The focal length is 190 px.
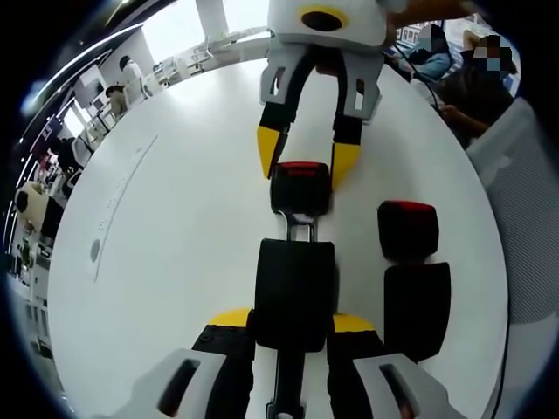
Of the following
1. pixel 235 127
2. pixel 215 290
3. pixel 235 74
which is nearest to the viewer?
pixel 215 290

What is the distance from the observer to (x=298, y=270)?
11.2cm

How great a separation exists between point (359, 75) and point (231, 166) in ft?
0.534

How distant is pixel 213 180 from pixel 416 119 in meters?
0.328

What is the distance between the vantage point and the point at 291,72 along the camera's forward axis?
4.54 inches

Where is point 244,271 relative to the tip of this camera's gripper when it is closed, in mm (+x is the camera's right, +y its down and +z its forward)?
(-39, -20, 30)

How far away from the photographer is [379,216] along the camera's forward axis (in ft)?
0.468

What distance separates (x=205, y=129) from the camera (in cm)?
24.5

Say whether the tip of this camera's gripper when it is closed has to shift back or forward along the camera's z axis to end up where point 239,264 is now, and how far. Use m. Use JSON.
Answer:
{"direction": "forward", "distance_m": 0.032}

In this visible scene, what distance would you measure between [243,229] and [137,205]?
0.585ft

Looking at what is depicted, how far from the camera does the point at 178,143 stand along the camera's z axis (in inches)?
9.49

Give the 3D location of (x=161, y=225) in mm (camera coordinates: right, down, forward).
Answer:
(-145, 1, 175)

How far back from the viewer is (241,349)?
66 mm

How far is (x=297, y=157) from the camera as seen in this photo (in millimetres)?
192

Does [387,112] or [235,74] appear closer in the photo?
[387,112]

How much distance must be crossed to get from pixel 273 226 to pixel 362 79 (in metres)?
0.146

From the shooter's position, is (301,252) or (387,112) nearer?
(301,252)

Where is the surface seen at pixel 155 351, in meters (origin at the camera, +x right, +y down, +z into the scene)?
(-0.131, 0.125, 0.112)

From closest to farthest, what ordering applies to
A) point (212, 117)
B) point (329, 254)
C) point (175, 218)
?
point (329, 254), point (175, 218), point (212, 117)

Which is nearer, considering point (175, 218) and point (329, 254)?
point (329, 254)

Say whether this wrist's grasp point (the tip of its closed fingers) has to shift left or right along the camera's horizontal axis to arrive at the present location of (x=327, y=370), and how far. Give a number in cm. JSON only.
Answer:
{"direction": "right", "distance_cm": 2.6}

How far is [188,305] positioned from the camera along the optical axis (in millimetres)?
135

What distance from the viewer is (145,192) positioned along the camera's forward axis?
0.668 ft

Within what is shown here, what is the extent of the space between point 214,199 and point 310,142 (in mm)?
127

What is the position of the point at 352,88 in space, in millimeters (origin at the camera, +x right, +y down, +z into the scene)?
(50, -106, 108)

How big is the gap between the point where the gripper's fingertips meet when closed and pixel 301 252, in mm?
41

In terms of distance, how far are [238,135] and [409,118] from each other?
0.273m
